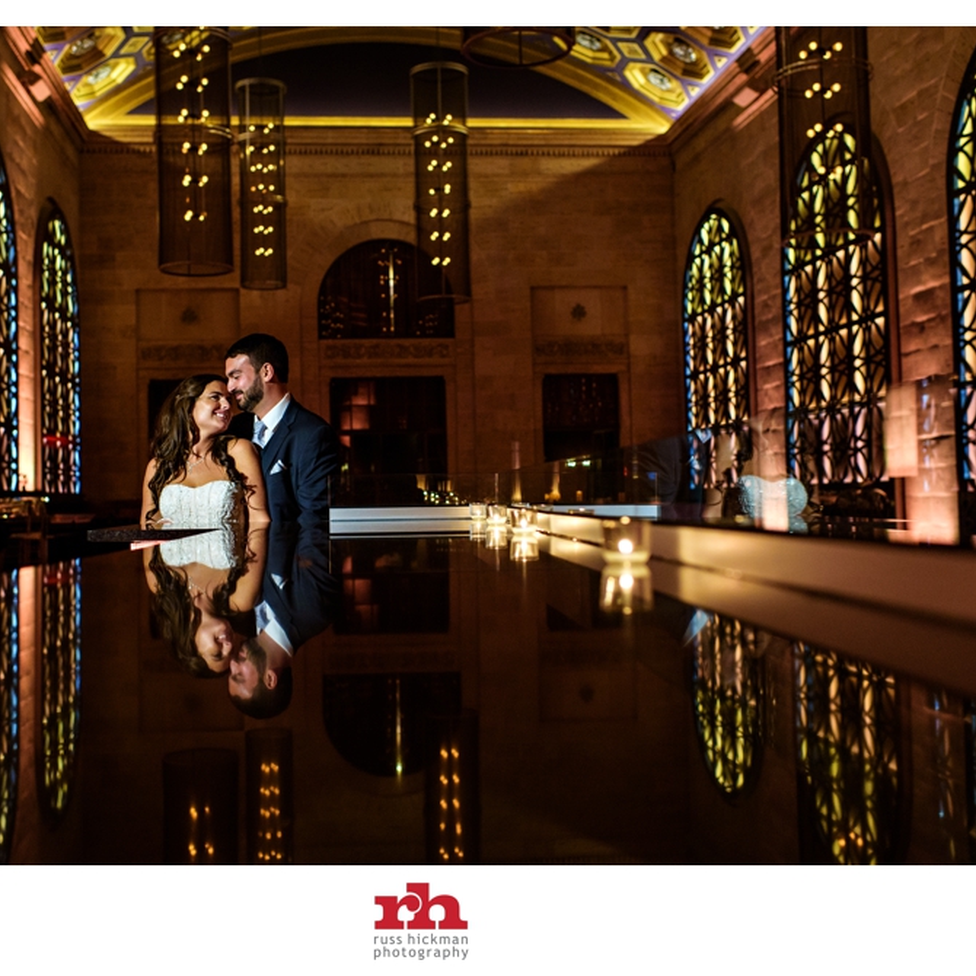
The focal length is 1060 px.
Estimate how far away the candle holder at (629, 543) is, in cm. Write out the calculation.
Endpoints: (603, 541), (650, 541)
Real span ≈ 13.2 cm
Apparent span = 650 - 603 = 47 px
Distance = focal length * real span / apparent span = 1060 * 13.2 / 47 = 297.7 cm
